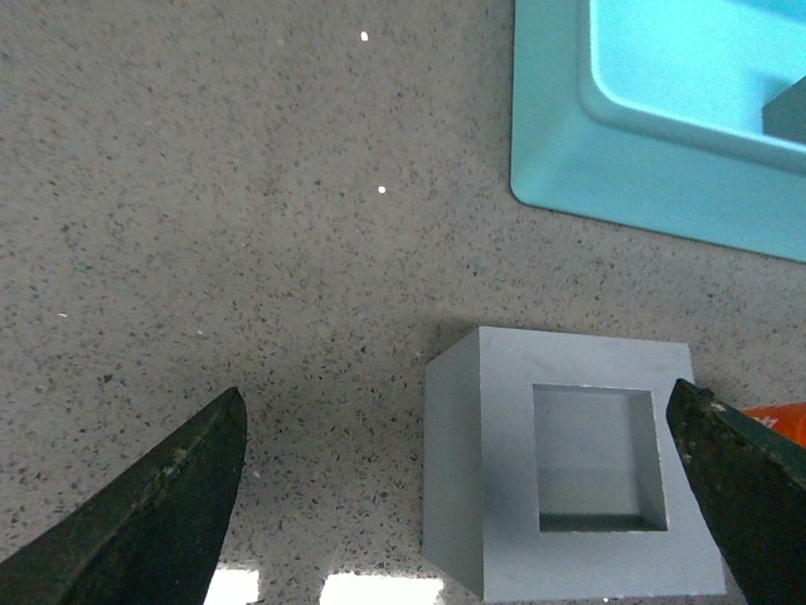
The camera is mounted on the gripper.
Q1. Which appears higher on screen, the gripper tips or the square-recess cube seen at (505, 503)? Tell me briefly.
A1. The gripper tips are higher in the photo.

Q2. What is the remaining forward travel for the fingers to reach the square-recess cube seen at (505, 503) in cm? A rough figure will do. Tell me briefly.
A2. Approx. 3 cm.

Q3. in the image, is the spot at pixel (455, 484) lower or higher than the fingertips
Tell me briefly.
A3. In the image, the spot at pixel (455, 484) appears lower than the fingertips.

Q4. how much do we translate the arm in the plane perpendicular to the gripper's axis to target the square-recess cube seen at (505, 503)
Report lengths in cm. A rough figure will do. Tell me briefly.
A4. About 2 cm right and 7 cm down.

